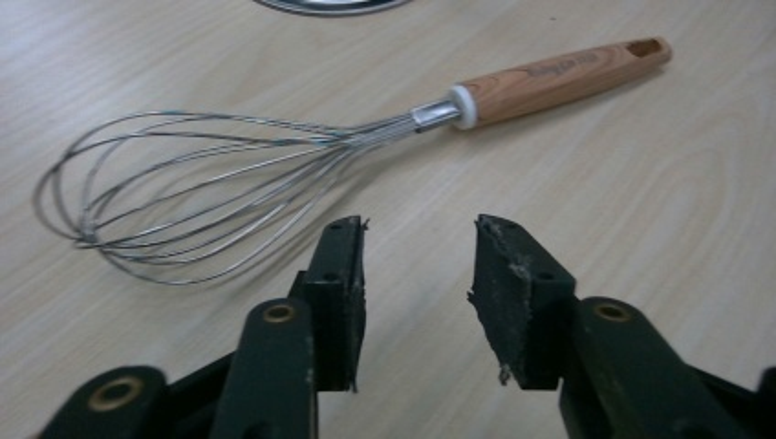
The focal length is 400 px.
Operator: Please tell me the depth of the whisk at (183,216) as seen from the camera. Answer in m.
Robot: about 0.157 m
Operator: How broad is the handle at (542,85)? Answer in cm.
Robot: about 2.0 cm
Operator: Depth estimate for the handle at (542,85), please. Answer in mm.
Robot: about 175 mm
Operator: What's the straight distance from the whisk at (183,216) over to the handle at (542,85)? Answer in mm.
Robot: about 161 mm
